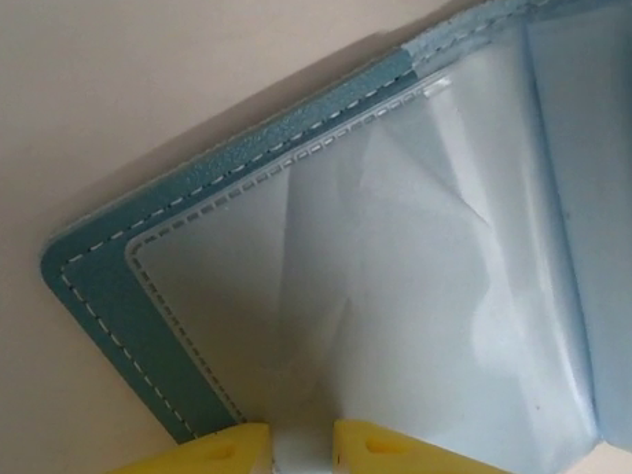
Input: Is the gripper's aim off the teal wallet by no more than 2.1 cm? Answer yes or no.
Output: no
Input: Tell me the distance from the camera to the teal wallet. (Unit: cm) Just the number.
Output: 9.4
